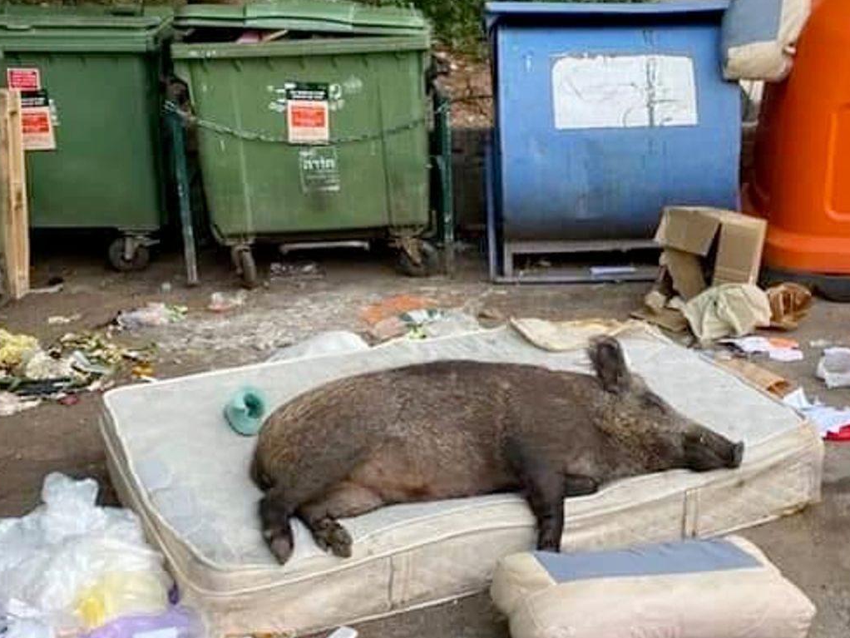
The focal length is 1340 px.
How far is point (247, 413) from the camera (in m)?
4.500
